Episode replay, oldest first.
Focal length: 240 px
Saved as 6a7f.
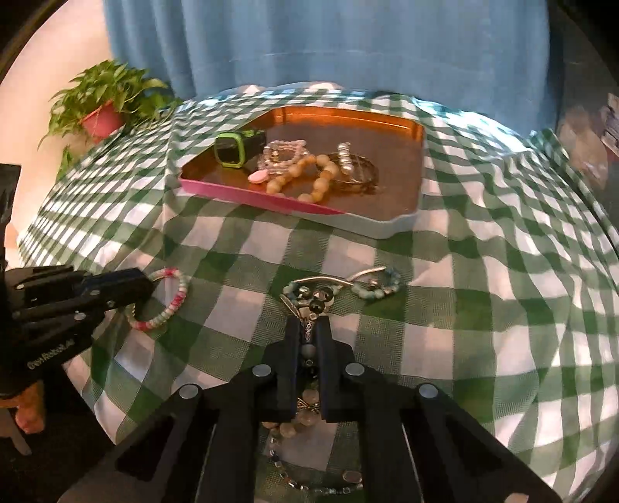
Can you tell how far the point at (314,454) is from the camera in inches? 3.4
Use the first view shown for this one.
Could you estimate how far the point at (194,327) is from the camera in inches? 5.1
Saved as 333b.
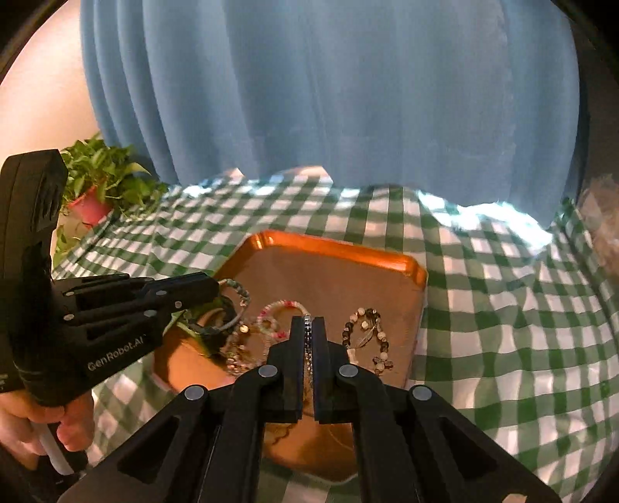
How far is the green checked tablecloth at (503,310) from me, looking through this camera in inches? 7.7
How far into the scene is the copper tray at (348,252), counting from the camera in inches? 11.8
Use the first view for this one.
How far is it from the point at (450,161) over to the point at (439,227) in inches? 5.7
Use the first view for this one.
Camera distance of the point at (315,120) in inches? 13.0
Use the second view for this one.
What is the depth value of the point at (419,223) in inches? 13.0
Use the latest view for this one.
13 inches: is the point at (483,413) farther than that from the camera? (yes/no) no
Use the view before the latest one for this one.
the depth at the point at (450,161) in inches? 9.5
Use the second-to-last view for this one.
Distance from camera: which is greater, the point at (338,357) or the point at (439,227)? point at (439,227)
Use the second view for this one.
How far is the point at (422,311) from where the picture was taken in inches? 8.4
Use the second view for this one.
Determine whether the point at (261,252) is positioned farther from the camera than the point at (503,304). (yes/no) yes
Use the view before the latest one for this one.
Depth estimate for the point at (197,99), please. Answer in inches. 20.3
